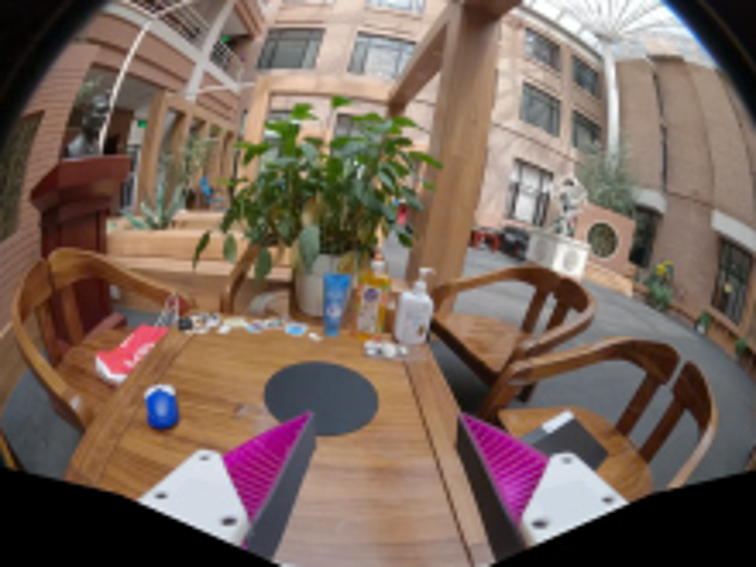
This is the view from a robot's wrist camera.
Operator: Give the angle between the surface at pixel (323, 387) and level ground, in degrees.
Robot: 2 deg
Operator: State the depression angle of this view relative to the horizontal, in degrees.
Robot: 17 deg
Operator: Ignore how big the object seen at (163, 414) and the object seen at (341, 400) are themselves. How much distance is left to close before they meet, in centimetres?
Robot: 16.5 centimeters
